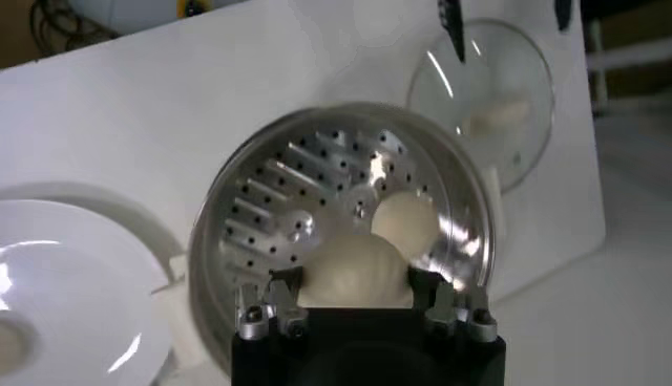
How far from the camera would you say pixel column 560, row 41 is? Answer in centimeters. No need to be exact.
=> That's 59cm.
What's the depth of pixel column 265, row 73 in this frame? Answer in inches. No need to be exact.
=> 18in, roughly.
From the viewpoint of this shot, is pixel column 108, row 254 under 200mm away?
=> no
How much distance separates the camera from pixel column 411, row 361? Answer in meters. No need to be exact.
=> 0.13m from the camera.
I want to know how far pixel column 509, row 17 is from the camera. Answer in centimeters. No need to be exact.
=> 55cm or so.
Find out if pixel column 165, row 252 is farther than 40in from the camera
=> no
